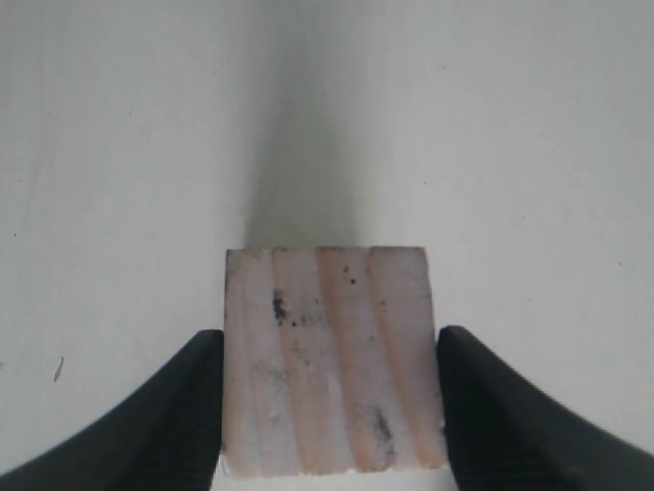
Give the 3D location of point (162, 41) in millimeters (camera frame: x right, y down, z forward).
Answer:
(-113, -128, 352)

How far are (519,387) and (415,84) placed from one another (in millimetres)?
295

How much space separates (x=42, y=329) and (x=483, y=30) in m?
0.357

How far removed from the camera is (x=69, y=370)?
11.58 inches

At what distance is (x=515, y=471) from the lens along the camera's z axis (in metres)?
0.083

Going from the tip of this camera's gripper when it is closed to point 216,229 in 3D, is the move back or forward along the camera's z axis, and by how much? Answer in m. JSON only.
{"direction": "forward", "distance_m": 0.201}

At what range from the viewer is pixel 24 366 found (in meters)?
0.293

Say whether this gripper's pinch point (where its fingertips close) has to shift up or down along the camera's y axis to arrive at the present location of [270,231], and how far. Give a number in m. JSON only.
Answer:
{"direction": "up", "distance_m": 0.030}

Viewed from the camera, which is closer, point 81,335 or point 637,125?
point 81,335

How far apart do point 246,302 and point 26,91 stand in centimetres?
29.8

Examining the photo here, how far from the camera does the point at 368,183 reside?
0.336m

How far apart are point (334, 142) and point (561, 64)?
0.585 feet

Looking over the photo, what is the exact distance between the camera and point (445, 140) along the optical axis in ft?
1.143

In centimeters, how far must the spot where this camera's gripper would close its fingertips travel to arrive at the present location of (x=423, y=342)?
2.3

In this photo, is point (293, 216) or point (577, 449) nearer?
point (577, 449)

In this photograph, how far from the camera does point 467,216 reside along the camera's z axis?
33.6cm

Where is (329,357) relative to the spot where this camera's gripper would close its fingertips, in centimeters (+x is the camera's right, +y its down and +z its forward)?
(-0.1, -0.3, -0.3)

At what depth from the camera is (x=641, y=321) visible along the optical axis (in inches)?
12.88

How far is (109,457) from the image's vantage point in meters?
0.071

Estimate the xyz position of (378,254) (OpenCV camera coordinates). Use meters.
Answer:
(0.014, 0.007, 0.131)

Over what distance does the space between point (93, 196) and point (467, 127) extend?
9.95 inches

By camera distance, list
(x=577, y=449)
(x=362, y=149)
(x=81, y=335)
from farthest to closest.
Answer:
(x=362, y=149)
(x=81, y=335)
(x=577, y=449)

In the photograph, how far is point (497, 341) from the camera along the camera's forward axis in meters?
0.317

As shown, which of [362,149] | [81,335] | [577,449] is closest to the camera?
[577,449]

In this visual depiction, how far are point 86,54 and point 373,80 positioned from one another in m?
0.197

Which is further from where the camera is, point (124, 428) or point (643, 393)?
point (643, 393)

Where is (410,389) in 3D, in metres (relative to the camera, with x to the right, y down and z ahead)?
(0.020, 0.038, 0.118)
